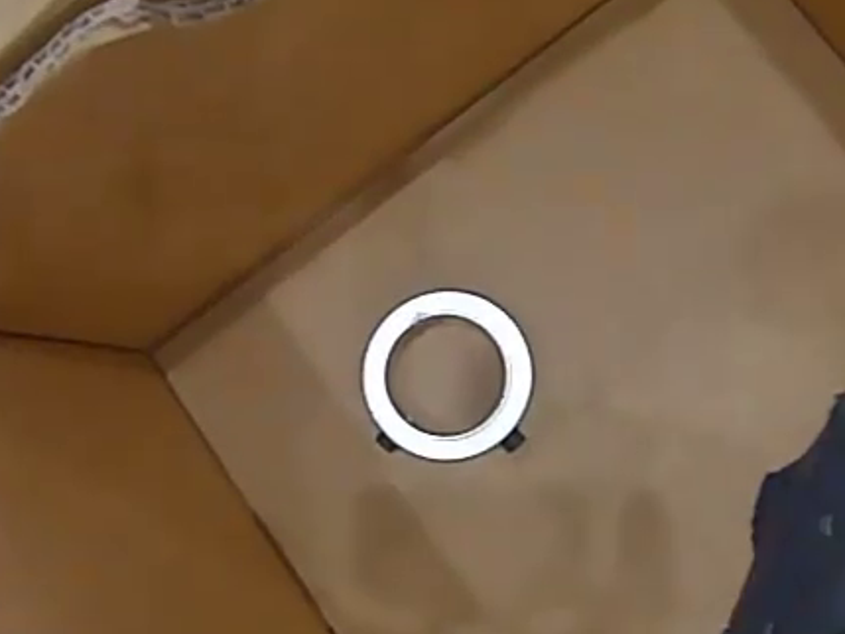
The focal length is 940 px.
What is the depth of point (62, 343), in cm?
25.4
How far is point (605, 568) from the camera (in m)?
0.28
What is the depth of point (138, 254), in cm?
23.5
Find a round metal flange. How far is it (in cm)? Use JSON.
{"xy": [414, 310], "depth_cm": 27.7}
